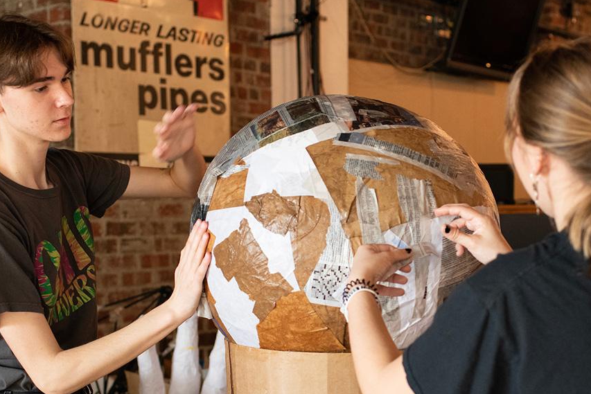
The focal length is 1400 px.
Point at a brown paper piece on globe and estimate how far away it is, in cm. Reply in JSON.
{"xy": [382, 187], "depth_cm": 267.8}
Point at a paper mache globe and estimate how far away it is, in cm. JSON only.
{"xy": [327, 215], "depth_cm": 267.1}
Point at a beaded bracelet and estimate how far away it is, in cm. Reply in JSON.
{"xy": [356, 289], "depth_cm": 255.2}
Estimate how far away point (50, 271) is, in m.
3.21
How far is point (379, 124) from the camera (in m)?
2.76
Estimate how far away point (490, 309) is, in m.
2.23
